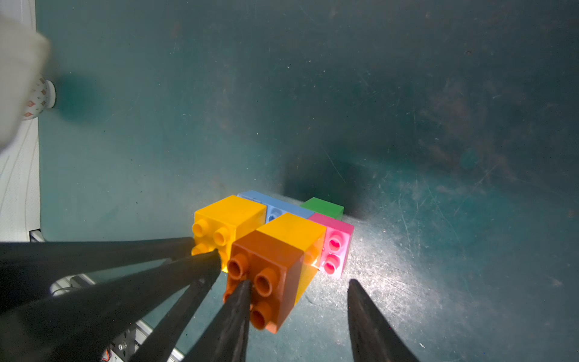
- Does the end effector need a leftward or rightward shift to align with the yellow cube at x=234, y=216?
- Left
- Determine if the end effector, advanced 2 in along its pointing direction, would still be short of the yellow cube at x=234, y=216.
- Nope
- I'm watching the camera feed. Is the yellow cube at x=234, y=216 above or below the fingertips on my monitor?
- Above
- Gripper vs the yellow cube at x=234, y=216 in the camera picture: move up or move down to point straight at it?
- Up
